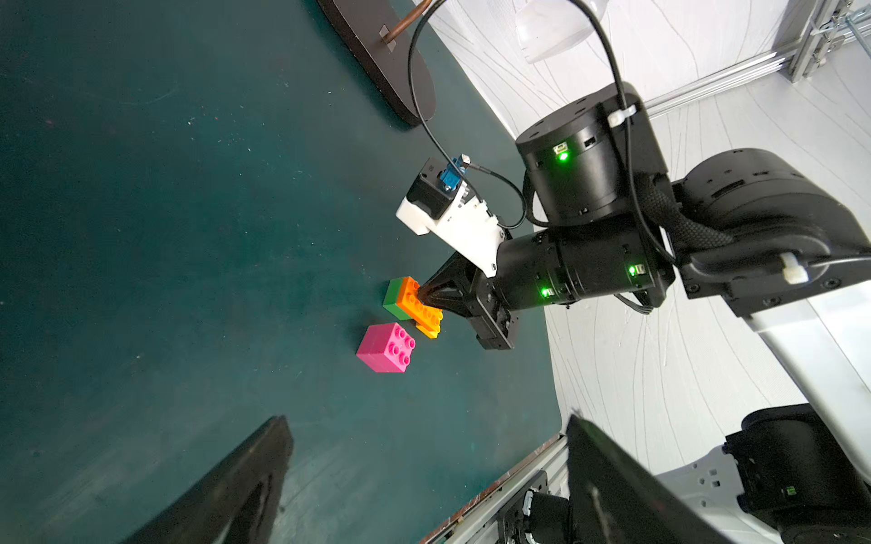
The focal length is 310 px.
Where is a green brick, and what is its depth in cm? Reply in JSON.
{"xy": [391, 297], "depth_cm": 31.5}
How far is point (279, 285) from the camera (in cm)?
23.4
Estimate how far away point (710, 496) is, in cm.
31.7
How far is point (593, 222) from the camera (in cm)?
20.6
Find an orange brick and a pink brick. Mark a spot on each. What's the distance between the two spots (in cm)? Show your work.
Orange brick: at (424, 314), depth ~ 31.4 cm
Pink brick: at (388, 344), depth ~ 26.5 cm
Gap across the image ~ 3.5 cm
Depth gap = 31.4 - 26.5 = 4.9 cm
Straight-line distance = sqrt(gap across the image**2 + depth gap**2) = sqrt(3.5**2 + 4.9**2) = 6.0 cm
